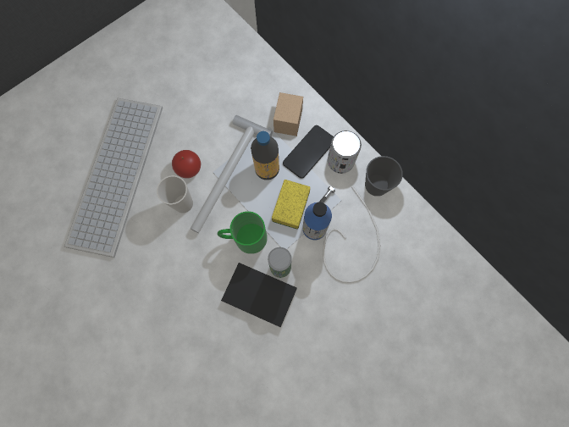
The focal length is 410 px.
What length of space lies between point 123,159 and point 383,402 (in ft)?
2.926

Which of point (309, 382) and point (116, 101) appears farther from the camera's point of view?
point (116, 101)

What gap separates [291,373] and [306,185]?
45.6cm

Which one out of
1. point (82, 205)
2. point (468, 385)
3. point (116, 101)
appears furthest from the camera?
point (116, 101)

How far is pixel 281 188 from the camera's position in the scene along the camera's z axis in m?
1.041

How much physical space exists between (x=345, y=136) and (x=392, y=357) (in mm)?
543

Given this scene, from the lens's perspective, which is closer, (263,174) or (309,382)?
(309,382)

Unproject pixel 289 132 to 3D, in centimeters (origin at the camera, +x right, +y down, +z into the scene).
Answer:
(1.3, -22.1, 110.6)

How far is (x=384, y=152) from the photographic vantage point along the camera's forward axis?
5.225 feet

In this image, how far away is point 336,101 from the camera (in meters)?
1.632

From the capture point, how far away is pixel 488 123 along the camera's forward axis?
3.425ft

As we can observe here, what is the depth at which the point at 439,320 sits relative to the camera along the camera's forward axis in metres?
0.987

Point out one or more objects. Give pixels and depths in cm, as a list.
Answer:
- phone (308, 152): 109.7 cm
- hammer (228, 169): 106.7 cm
- mug (246, 232): 104.5 cm
- keyboard (114, 178): 107.3 cm

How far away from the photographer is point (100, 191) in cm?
106.6

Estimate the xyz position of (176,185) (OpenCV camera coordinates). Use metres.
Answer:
(-0.269, -0.071, 1.015)

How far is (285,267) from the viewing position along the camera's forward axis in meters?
0.891

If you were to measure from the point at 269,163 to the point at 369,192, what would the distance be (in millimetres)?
281

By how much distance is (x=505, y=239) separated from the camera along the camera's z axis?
52.47 inches
